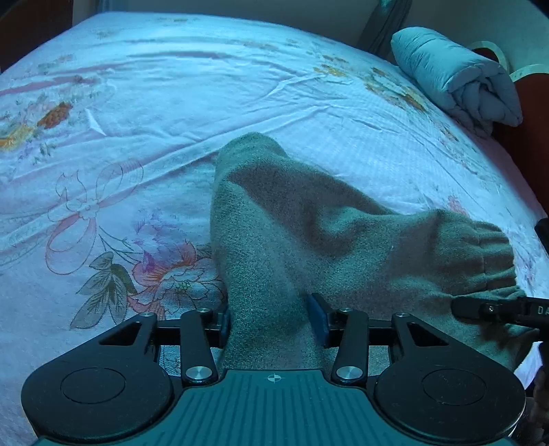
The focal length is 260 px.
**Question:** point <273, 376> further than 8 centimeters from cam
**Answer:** no

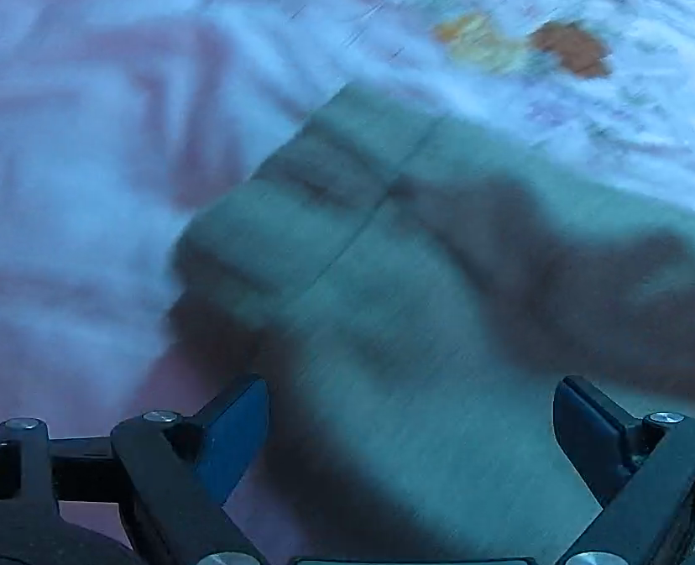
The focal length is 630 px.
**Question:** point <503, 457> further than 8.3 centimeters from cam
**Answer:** yes

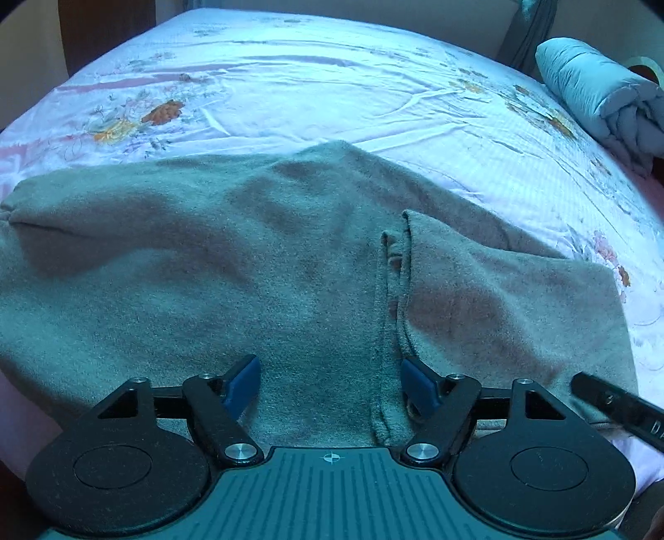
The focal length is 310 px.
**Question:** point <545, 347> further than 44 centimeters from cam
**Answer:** no

